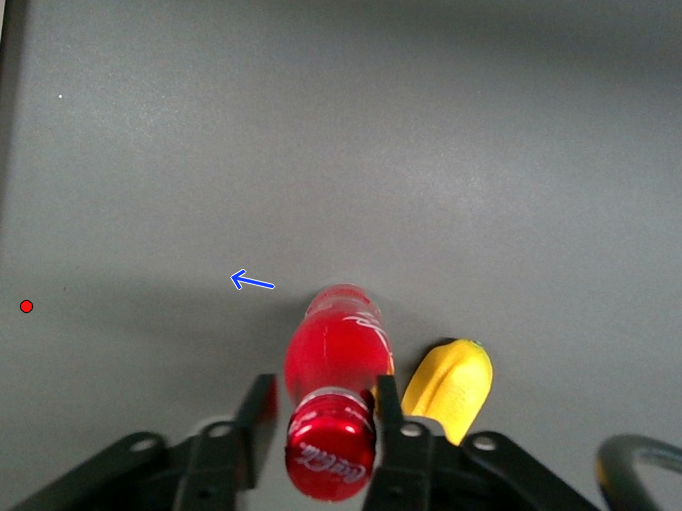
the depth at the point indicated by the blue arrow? 0.300m
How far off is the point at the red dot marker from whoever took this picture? 0.302m
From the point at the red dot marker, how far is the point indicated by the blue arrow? 0.157m
